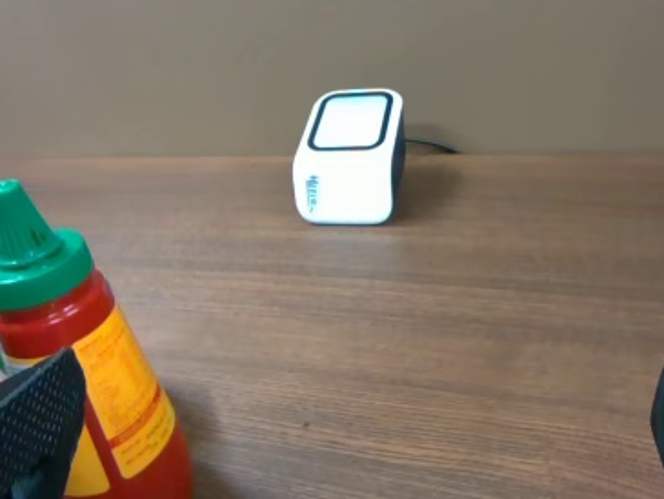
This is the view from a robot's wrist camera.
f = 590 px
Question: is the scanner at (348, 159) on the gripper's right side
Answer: No.

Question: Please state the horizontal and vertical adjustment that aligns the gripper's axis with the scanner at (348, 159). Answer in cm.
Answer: left: 2.1, down: 13.3

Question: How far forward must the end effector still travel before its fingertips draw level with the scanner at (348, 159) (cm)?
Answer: 39.6

